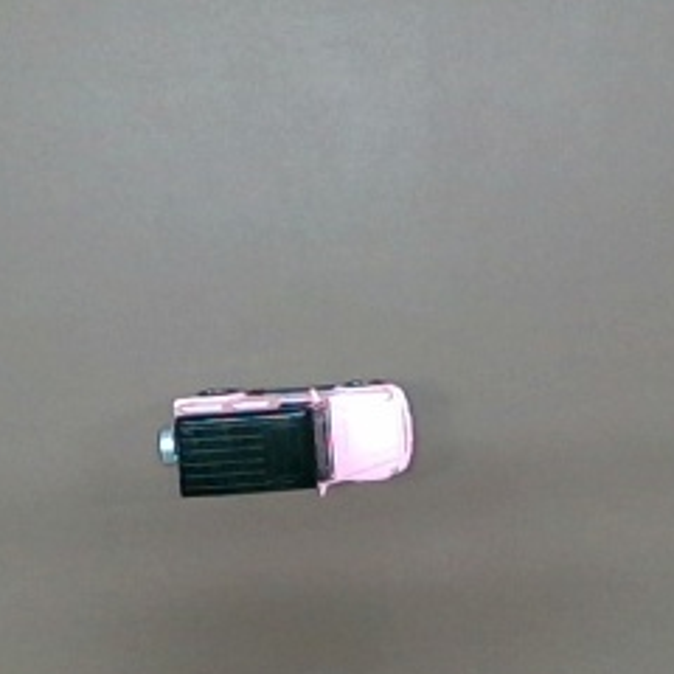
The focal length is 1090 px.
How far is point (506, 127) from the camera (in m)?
0.59
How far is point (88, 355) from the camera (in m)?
0.60
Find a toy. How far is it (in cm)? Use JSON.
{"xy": [282, 439], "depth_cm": 56.2}
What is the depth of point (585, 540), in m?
0.61
